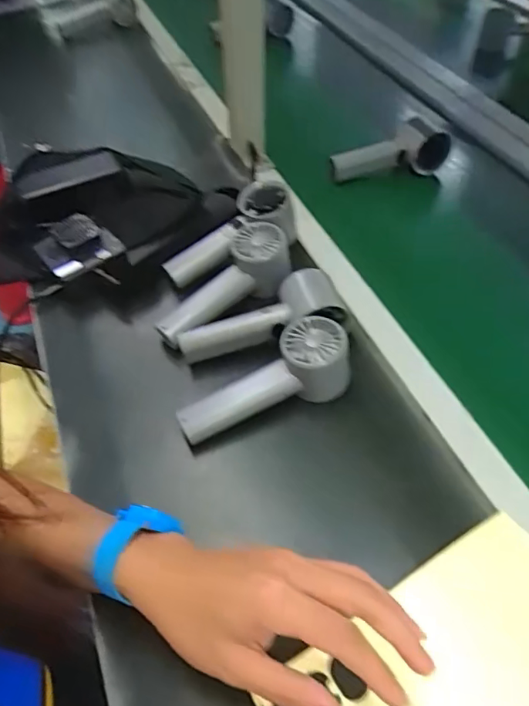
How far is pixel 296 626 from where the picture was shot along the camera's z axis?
23.8 cm

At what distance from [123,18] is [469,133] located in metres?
0.718

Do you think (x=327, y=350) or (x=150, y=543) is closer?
(x=150, y=543)

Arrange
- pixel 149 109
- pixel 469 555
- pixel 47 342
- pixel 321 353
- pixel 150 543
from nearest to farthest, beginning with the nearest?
pixel 150 543
pixel 469 555
pixel 321 353
pixel 47 342
pixel 149 109

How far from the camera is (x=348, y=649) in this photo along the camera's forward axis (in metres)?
0.237

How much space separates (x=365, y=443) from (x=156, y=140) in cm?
68.0

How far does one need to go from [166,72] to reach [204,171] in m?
0.343

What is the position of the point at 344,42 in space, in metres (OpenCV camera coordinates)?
(0.157, -0.607, 1.048)

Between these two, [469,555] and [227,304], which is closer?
[469,555]

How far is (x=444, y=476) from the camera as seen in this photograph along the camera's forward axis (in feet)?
1.319

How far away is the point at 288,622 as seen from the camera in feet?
0.783

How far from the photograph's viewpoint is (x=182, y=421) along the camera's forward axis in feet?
1.431

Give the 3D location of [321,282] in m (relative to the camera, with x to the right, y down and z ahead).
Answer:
(0.055, -0.067, 0.500)

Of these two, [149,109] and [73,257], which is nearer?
[73,257]

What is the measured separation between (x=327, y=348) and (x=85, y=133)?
2.663ft

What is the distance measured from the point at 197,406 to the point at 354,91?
84.6 centimetres

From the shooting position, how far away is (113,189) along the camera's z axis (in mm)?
648

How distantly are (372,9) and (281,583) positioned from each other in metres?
1.249

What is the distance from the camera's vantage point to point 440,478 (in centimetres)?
40.3

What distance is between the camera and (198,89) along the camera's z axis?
88.0 centimetres

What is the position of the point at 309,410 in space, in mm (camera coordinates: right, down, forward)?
(40, 52, 455)

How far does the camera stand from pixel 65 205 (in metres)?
0.647

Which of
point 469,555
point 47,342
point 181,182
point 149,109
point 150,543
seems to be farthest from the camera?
point 149,109
